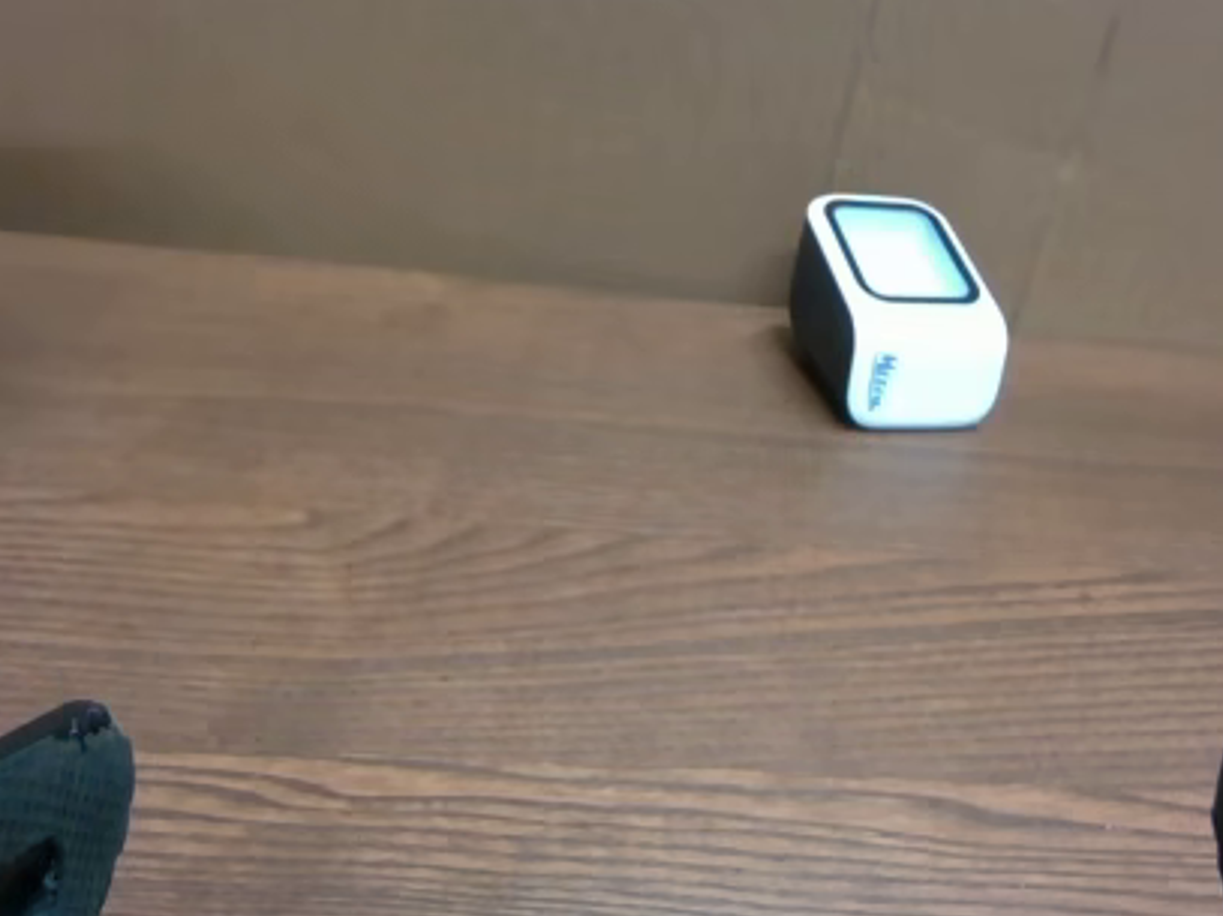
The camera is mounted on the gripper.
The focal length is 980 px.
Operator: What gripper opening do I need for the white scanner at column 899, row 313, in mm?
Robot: 118 millimeters
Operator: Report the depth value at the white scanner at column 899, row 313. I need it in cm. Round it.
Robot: 49 centimeters
